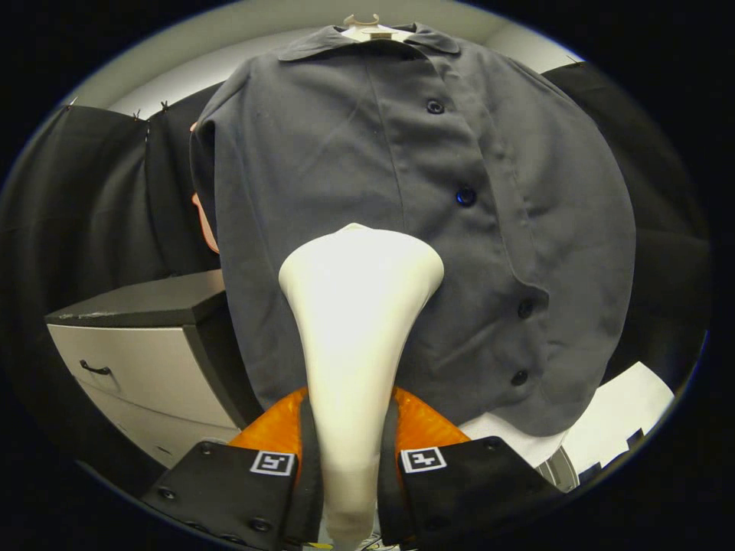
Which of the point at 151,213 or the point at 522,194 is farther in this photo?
the point at 151,213

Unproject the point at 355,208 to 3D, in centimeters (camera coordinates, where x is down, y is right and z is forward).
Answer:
(-5.6, -0.8, 17.7)

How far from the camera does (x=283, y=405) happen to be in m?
0.10

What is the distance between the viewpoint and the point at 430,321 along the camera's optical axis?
18.3cm

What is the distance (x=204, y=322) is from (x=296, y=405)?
0.16m

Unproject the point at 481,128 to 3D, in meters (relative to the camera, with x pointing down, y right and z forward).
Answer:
(-0.150, 0.104, 0.169)

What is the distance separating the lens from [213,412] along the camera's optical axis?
215mm

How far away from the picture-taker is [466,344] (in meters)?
0.18

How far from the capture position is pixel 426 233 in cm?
17.8

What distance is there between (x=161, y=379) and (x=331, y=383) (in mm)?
272

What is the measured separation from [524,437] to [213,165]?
0.42 m

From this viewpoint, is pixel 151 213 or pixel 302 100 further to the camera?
pixel 151 213

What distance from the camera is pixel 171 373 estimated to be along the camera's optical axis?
0.20m

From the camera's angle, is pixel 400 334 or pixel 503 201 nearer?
pixel 400 334

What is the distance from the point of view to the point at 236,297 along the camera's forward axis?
0.19 metres

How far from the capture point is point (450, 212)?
17.5 centimetres

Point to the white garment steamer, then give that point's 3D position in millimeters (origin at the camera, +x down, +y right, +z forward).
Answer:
[354,321], at (25, -6, 117)

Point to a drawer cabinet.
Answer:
[151,360]

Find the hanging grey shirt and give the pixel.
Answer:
[388, 191]

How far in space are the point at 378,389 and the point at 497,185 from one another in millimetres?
187
